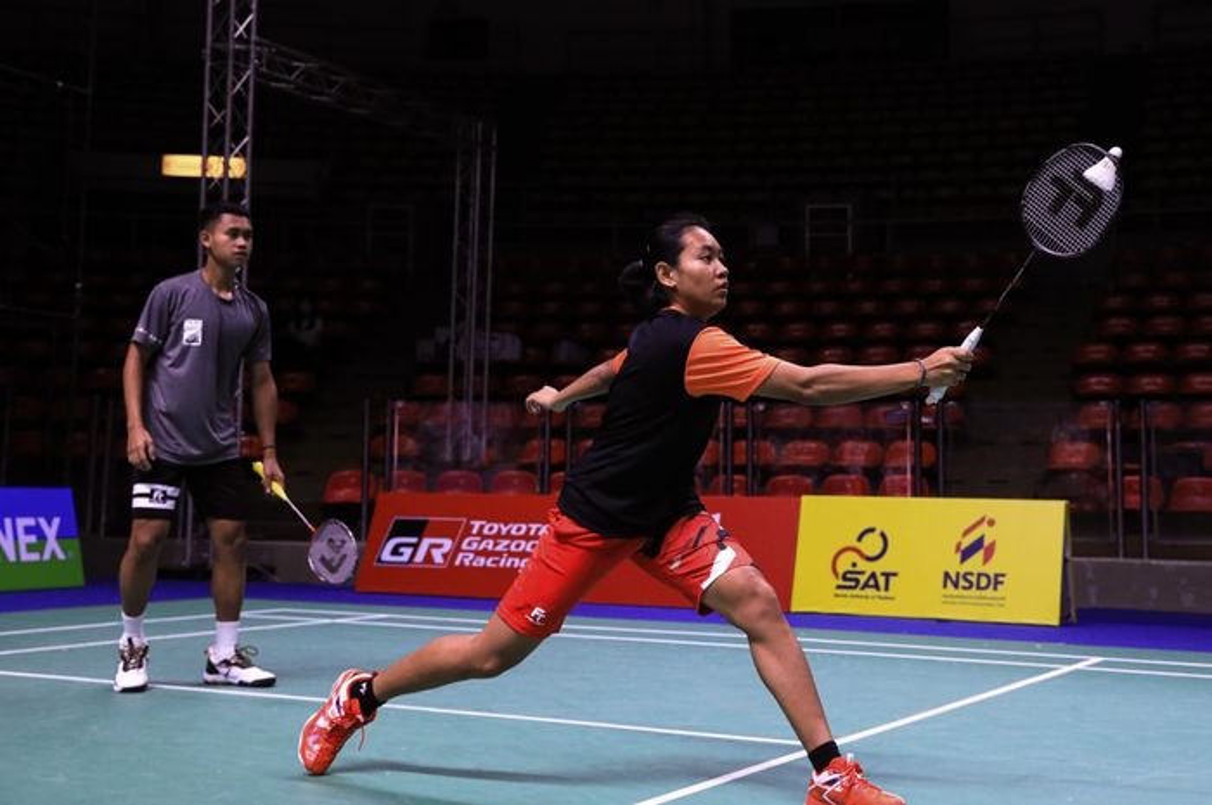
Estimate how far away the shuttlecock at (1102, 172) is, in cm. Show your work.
Edges: (1086, 180), (1122, 149)
Actual size ≈ 15.6 cm
Size in the image = sqrt((1122 - 1086)^2 + (180 - 149)^2) = 48 px
Focal length ≈ 1450 px
Distance = focal length * actual size / size in the image = 1450 * 15.6 / 48 = 471.2 cm
